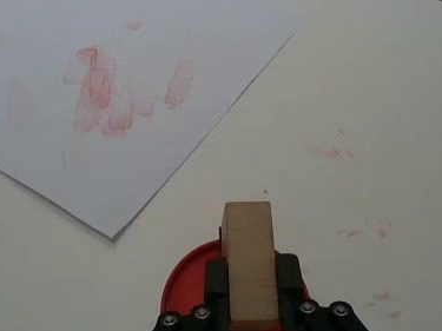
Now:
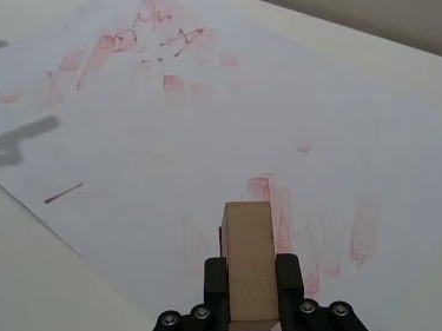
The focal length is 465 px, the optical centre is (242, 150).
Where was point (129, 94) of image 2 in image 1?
out of view
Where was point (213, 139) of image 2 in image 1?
[48, 19]
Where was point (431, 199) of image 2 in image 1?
[245, 60]
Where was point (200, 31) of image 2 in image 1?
out of view
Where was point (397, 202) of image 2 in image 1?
[213, 63]
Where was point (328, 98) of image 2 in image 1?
out of view
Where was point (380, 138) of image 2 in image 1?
[205, 15]
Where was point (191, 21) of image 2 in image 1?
out of view
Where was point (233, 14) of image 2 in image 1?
out of view
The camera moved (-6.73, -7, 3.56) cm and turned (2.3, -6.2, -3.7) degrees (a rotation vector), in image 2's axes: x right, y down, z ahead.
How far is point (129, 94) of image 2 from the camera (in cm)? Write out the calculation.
In image 1: out of view, so can't triangulate
Depth ≈ 27.9 cm
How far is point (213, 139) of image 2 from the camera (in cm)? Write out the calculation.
In image 1: (48, 19)
Lens distortion: small
Corrected for the turn = (48, 19) rotated by (-2.3, 6.2, 3.7) degrees = (114, 33)
Shift in y = 33 − 139 = -106 px
Pixels from centre = 33 − 150 = -117 px
Depth = (focal length × move down − pixels from centre × move ahead) / shift = (465 × (-7) − (-117) × 3.56) / (-106) = (-3255 − (-416.52)) / (-106) = -2838.48 / (-106) = 26.8 cm
